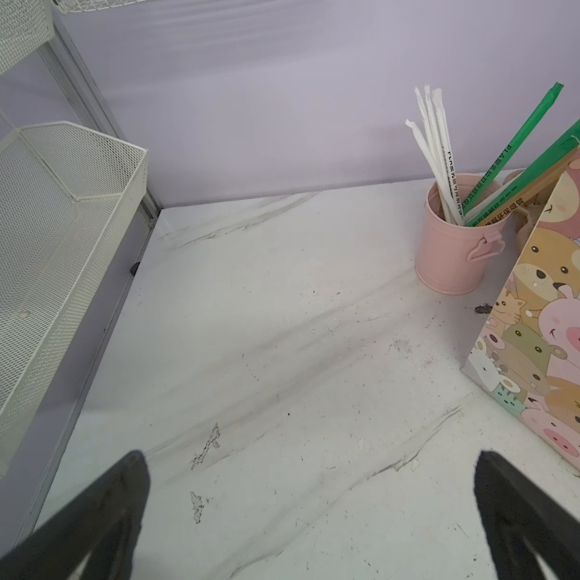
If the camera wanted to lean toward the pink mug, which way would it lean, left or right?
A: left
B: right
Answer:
B
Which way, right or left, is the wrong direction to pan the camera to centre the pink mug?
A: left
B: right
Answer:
A
